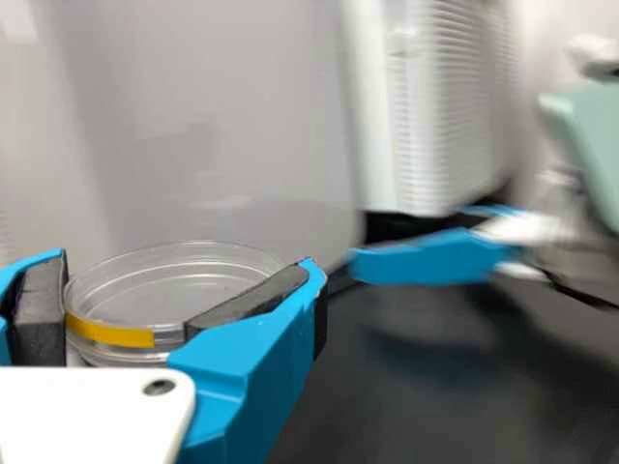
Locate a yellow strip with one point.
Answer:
[117,334]

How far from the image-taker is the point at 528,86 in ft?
1.753
